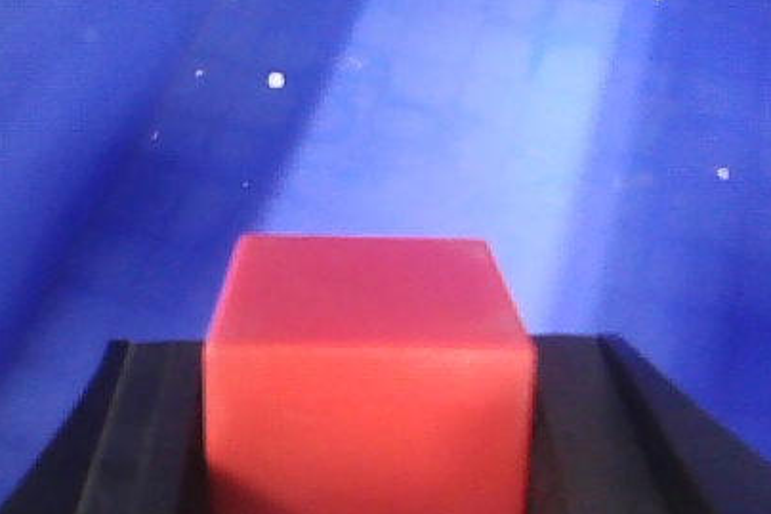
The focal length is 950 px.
Operator: does the red block fall within 1 centimetre of gripper tips
Robot: no
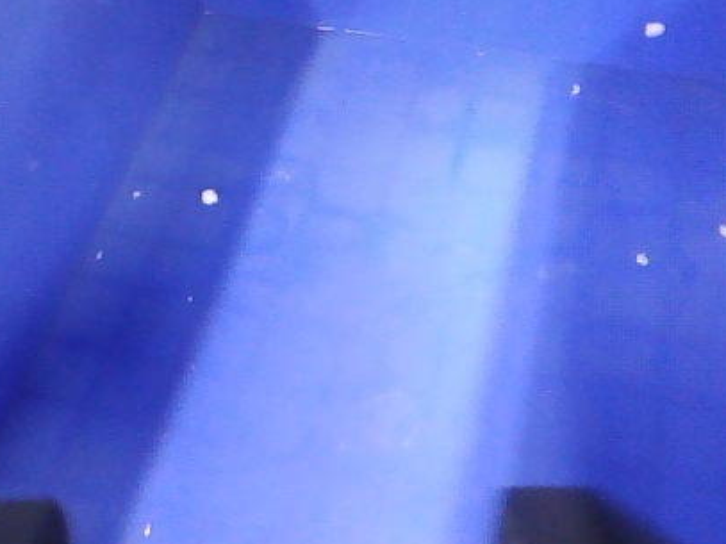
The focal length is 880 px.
Operator: does the big blue bin fall within 60 centimetres of gripper tips
Robot: yes
